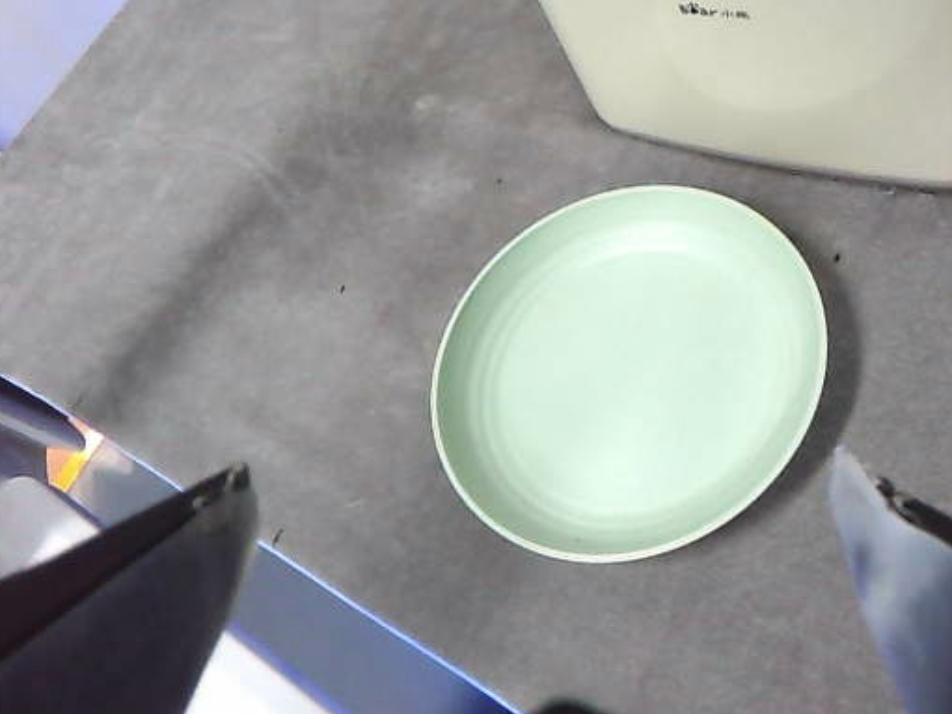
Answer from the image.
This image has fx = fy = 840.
**Relative to the gripper's current aim, how far over and up or down is the toaster (cm)? Digits only. Positive means right and down.**
(+12.5, -6.1)

**How far away along the pointing direction is the toaster from the gripper fingertips (cm)? Digits only.**
21.9

**Forward distance along the gripper's axis, fingertips to the round pale mint-green plate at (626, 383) (cm)? Digits only.**
26.1

**Sideways adjustment for the round pale mint-green plate (cm)? Digits only. Count right as positive.**
+3.7

